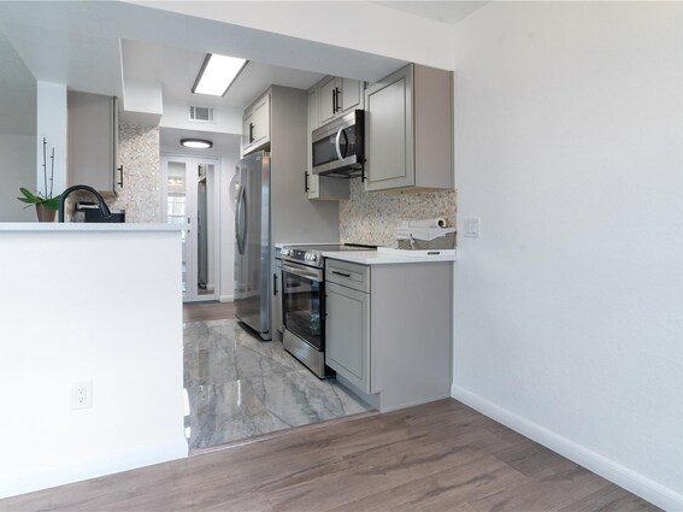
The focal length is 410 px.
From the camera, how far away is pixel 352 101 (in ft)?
10.4

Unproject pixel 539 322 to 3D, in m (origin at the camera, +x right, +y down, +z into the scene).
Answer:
(1.01, 0.34, 2.07)

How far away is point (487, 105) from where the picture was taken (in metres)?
2.35

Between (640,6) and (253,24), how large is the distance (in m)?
1.71

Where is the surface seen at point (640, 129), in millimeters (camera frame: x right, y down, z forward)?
(1203, -509, 1618)

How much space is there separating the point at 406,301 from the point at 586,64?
4.93ft

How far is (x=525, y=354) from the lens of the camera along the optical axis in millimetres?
2146

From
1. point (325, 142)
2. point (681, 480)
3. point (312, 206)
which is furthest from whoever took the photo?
point (312, 206)

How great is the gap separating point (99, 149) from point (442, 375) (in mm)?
3347

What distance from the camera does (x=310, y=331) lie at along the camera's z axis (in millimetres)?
3131

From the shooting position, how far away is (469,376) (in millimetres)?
2526

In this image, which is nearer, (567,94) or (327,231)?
(567,94)

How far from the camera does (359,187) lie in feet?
12.6

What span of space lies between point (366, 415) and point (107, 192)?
9.82 ft

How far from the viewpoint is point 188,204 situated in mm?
6220

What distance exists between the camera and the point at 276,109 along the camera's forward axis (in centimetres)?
392

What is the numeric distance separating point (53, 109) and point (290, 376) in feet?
8.88

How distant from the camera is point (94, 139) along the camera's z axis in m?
3.52

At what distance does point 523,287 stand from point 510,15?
1478 mm

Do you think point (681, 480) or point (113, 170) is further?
point (113, 170)

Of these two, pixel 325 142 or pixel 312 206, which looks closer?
pixel 325 142

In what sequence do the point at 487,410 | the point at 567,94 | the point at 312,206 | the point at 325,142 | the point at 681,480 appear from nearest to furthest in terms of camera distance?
the point at 681,480
the point at 567,94
the point at 487,410
the point at 325,142
the point at 312,206

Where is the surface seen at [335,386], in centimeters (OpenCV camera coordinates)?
(-4, 91, 285)
